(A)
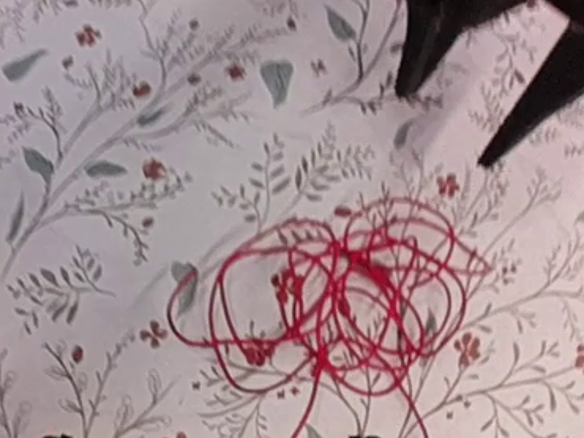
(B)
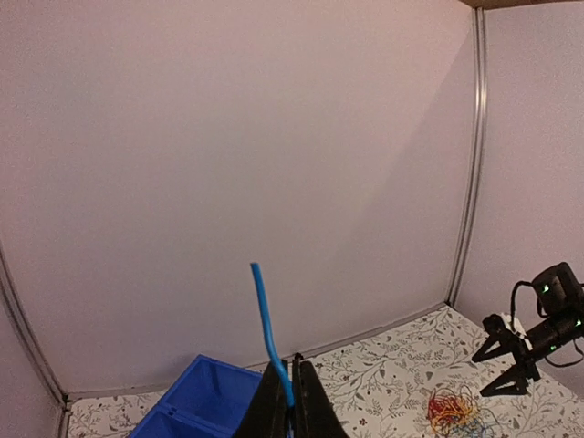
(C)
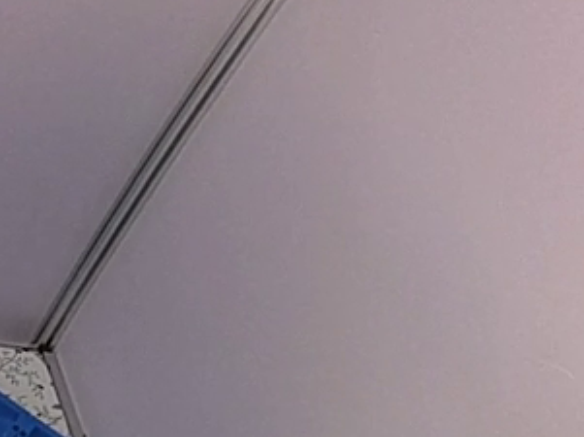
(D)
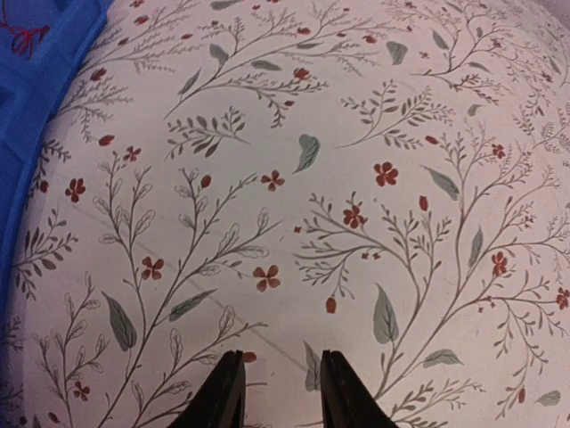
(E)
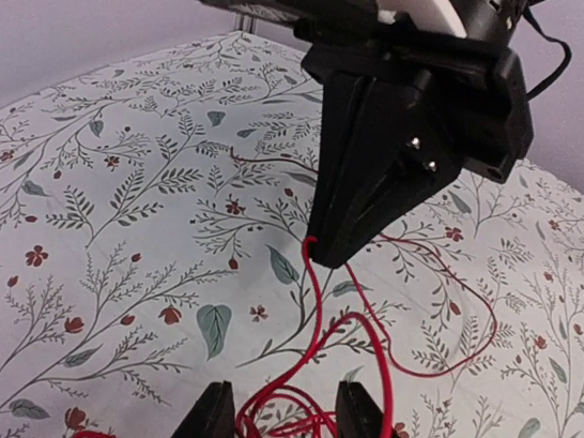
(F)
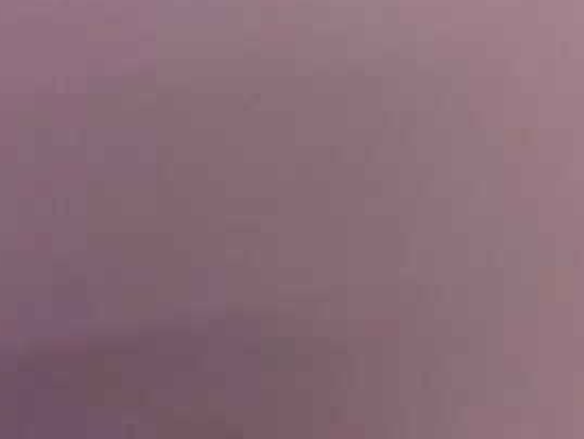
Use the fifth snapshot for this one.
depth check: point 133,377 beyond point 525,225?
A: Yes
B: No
B
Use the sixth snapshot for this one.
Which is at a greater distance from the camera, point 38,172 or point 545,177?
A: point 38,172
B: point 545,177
B
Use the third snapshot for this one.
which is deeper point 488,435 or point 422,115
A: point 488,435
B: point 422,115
B
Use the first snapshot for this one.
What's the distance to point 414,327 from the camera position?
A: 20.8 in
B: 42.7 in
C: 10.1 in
C
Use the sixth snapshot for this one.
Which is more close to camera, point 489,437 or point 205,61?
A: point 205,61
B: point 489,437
A
